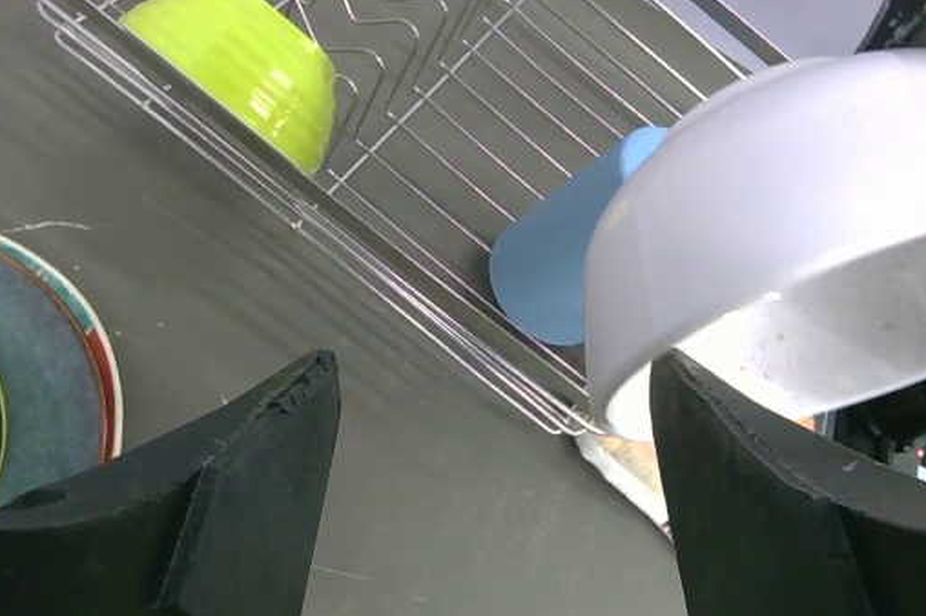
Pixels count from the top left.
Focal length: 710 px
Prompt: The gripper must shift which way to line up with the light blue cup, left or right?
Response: right

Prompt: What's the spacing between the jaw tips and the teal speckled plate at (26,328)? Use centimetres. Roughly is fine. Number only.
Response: 27

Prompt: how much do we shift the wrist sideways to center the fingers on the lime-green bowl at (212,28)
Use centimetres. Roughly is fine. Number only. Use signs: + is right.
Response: -12

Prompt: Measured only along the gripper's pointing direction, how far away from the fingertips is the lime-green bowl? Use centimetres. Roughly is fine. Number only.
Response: 18

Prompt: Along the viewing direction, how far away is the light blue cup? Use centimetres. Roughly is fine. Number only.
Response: 39

